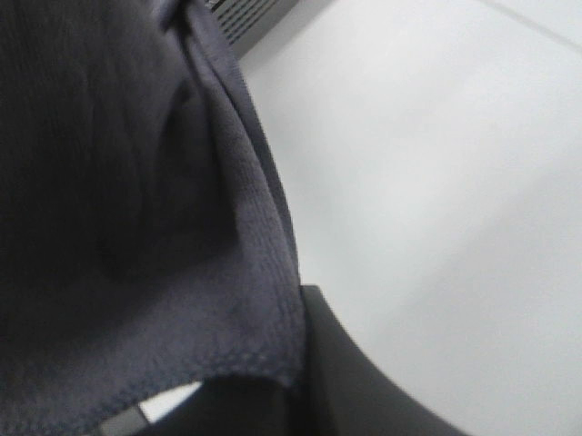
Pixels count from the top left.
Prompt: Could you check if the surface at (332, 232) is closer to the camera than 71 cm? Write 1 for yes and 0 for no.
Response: 1

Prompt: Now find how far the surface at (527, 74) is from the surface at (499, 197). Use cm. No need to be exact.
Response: 14 cm.

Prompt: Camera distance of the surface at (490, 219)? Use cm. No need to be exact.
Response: 44 cm.

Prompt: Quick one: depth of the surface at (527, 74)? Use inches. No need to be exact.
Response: 19 in.

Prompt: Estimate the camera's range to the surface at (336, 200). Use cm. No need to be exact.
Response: 48 cm.

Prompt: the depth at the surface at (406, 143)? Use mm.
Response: 482 mm.

